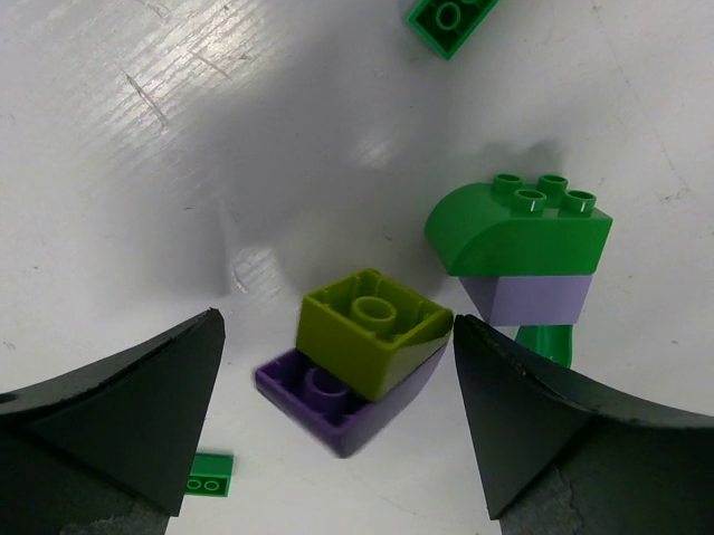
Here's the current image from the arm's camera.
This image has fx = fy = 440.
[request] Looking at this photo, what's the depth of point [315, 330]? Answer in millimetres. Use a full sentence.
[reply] The depth of point [315, 330] is 131 mm.
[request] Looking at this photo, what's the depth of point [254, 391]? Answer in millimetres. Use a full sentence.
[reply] The depth of point [254, 391] is 186 mm.
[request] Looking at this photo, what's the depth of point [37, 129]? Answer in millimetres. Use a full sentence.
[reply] The depth of point [37, 129] is 126 mm.
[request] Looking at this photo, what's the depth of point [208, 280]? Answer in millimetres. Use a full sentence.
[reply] The depth of point [208, 280] is 157 mm.
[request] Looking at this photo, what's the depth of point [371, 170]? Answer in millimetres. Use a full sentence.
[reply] The depth of point [371, 170] is 143 mm.
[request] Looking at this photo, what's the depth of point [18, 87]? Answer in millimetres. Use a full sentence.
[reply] The depth of point [18, 87] is 120 mm.
